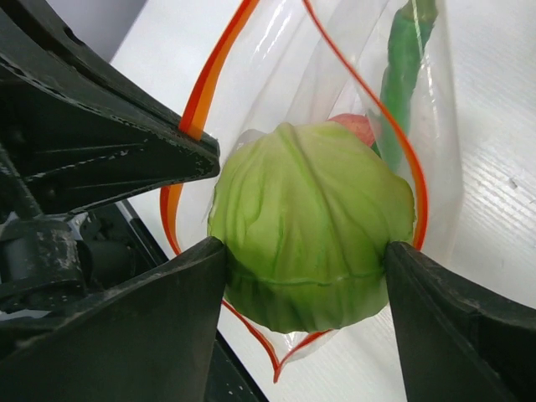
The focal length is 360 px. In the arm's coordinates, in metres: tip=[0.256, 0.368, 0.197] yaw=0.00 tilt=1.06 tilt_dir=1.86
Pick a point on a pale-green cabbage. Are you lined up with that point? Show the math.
Pale-green cabbage: pixel (311, 222)
Where the gripper would land if lowered vertically: (306, 243)
Offset right in the image ≈ 0.012 m
Offset up in the image ≈ 0.008 m
Image right, in the arm's axes = (cos(yaw), sin(yaw)) = (cos(0.00), sin(0.00)) = (1.000, 0.000)
Image up, in the arm's axes = (-sin(yaw), cos(yaw)) = (0.000, 1.000)
Move = offset right · image right + offset up · image up = 0.012 · (1.000, 0.000) + 0.008 · (0.000, 1.000) = (0.012, 0.008) m
Target = tip + move = (0.256, 0.368) + (0.012, 0.008) = (0.268, 0.376) m
Length of the move = √(0.012² + 0.008²) = 0.014 m
Lined up (within 0.02 m)? 0.014 < 0.02, so yes
